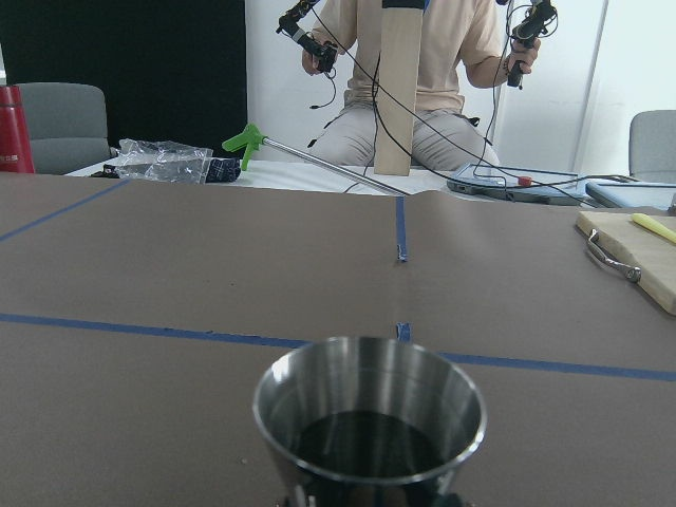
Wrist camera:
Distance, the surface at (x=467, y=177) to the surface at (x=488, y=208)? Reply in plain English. I get 51.6 cm.
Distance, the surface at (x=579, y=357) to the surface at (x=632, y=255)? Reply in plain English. I get 19.1 cm.
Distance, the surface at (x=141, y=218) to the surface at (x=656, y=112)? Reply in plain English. I get 215.5 cm.
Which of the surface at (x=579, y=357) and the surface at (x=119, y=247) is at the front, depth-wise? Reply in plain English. The surface at (x=579, y=357).
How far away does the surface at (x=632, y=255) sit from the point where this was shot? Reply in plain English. Close to 46.6 cm.
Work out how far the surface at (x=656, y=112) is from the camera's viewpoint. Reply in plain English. Its depth is about 199.4 cm.
